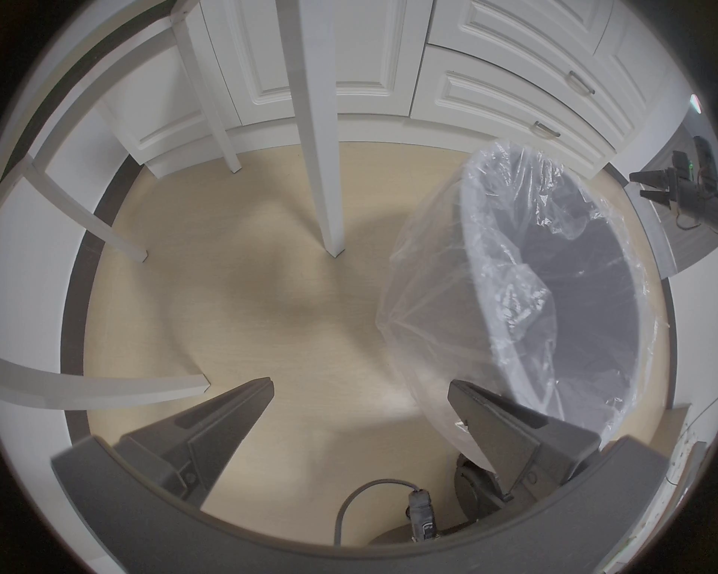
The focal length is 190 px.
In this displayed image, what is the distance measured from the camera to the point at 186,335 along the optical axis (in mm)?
281

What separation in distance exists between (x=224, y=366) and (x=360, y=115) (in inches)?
23.30

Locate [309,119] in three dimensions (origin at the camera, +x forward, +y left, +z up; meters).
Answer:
(0.113, 0.036, 0.125)

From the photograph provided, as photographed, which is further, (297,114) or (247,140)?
(247,140)

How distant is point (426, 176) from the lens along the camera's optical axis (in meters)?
0.41

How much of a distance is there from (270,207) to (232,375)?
0.33 meters

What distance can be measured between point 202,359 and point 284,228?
28.7 centimetres

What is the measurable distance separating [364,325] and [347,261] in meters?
0.11

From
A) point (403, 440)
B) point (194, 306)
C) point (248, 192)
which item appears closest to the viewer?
point (403, 440)

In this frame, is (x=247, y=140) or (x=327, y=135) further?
(x=247, y=140)

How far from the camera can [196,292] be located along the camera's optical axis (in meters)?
0.31

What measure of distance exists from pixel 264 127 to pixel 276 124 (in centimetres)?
3.4

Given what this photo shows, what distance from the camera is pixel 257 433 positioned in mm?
242

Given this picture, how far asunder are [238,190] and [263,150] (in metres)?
0.15

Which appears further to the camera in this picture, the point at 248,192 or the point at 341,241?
the point at 248,192

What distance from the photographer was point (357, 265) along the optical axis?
332 mm

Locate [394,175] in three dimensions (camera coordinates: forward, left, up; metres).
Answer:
(0.404, -0.083, 0.259)

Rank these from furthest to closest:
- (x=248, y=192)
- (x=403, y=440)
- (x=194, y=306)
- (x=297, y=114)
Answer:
(x=248, y=192) > (x=194, y=306) > (x=403, y=440) > (x=297, y=114)

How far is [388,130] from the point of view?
1.326ft

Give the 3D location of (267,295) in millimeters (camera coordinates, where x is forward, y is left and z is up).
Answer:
(311, 154, -12)

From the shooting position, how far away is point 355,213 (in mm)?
366

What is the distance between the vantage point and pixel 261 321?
297mm

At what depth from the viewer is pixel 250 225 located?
35.2cm
